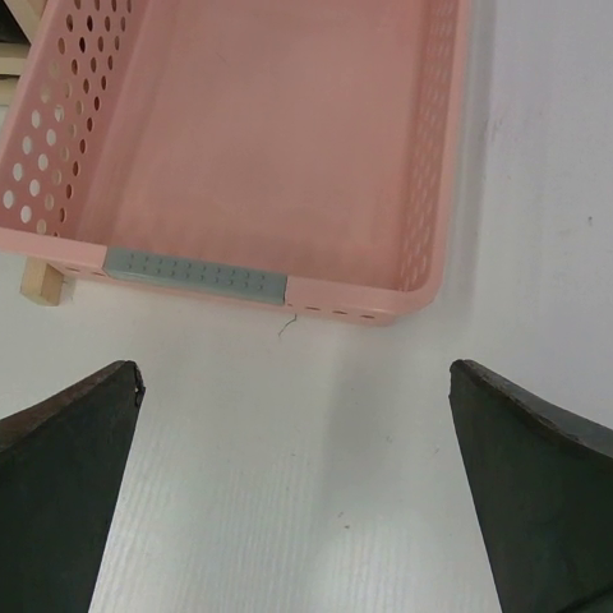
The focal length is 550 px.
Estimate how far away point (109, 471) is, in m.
0.126
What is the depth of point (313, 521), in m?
0.286
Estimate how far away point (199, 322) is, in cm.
31.5
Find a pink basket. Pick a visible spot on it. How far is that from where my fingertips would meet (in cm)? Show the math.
Where the fingertips would meet: at (291, 370), depth: about 15.0 cm
Pink basket: at (222, 165), depth: about 34.1 cm
Forward = object depth - fingertip depth = 34.1 - 15.0 = 19.1 cm
Right of the fingertips: about -4.5 cm
Down from the fingertips: about -10.5 cm
Distance = sqrt(forward^2 + right^2 + down^2) = sqrt(19.1^2 + (-4.5)^2 + (-10.5)^2) = 22.3 cm
